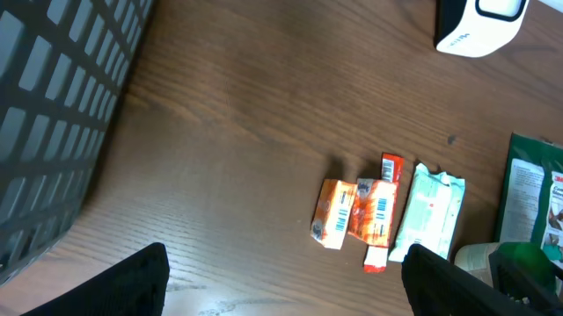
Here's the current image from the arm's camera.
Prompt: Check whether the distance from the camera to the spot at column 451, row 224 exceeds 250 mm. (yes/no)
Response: yes

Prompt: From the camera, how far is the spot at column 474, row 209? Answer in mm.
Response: around 416 mm

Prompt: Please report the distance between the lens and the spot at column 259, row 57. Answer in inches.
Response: around 13.9 in

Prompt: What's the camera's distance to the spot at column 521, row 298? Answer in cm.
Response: around 29.7 cm

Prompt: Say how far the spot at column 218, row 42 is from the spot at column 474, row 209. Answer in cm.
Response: around 42.4 cm

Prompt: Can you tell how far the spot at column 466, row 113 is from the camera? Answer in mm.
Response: around 418 mm

